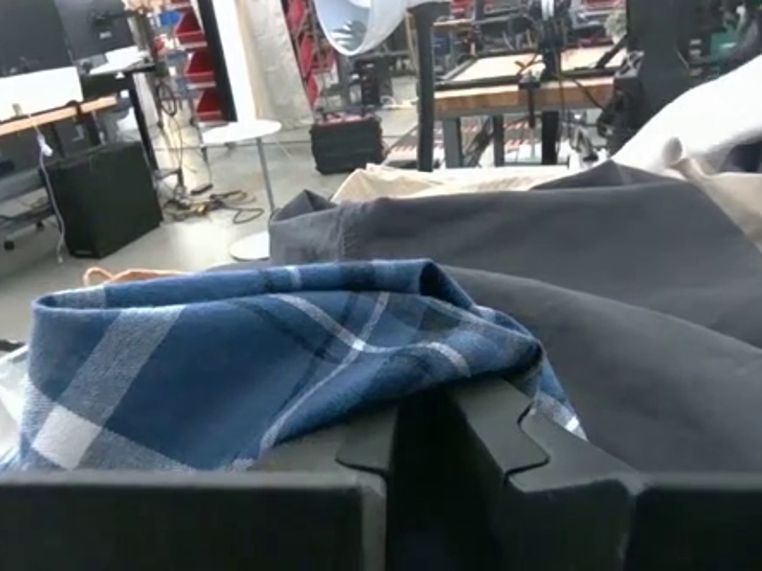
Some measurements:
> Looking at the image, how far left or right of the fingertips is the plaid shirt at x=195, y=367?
left: 3.8 cm
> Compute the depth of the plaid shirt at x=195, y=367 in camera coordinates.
9.2 cm
